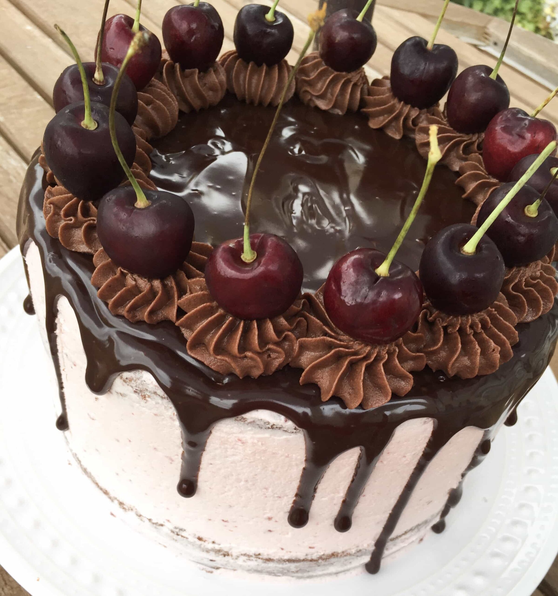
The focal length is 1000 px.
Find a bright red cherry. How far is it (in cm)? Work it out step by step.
Position in the image: (371, 297)
Opposite edges: (328, 275), (415, 320)
Span in pixels = sqrt((415 - 328)**2 + (320 - 275)**2) = 98 px
True span ~ 2.7 cm
Distance from the camera = focal length * true span / span in pixels = 1000 * 2.7 / 98 = 27.6 cm
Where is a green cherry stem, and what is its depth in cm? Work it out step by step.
Position in the image: (313, 25)
Opposite edges: (240, 256), (324, 2)
Span in pixels = sqrt((324 - 240)**2 + (256 - 2)**2) = 268 px
True span ~ 6.3 cm
Distance from the camera = focal length * true span / span in pixels = 1000 * 6.3 / 268 = 23.5 cm
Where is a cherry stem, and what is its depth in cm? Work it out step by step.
Position in the image: (112, 115)
Opposite edges: (136, 33), (136, 206)
Span in pixels = 206 - 33 = 173 px
True span ~ 4.4 cm
Distance from the camera = focal length * true span / span in pixels = 1000 * 4.4 / 173 = 25.4 cm
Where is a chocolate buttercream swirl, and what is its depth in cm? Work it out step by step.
Position in the image: (351, 362)
Opposite edges: (300, 338), (409, 388)
Span in pixels = sqrt((409 - 300)**2 + (388 - 338)**2) = 120 px
True span ~ 3.5 cm
Distance from the camera = focal length * true span / span in pixels = 1000 * 3.5 / 120 = 29.2 cm
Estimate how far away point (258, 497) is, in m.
0.311
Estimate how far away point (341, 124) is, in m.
0.398
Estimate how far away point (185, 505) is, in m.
0.326
